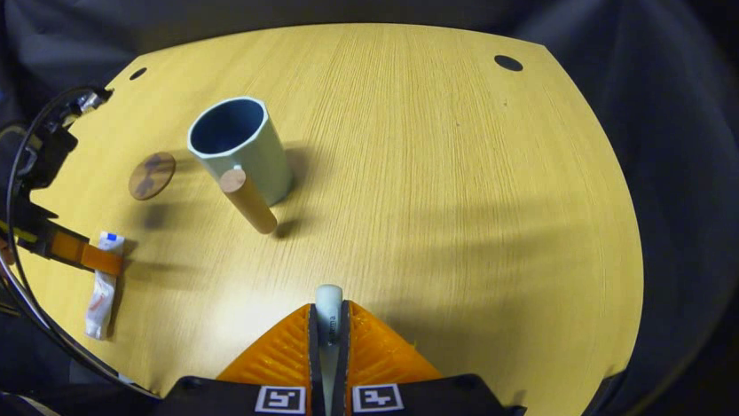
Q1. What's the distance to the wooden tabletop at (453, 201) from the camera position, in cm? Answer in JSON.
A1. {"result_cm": 29.0}

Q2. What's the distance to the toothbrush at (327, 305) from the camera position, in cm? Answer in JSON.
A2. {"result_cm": 13.7}

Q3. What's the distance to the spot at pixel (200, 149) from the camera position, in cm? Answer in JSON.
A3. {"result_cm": 22.4}

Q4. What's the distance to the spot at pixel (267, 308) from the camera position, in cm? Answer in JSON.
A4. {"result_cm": 24.1}

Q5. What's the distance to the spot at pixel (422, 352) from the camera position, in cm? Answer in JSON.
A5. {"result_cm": 22.0}

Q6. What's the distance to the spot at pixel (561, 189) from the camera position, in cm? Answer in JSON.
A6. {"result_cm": 29.1}

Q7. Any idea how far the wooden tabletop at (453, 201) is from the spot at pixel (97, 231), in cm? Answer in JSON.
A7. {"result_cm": 48.6}

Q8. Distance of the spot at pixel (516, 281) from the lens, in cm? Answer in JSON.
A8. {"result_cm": 24.7}

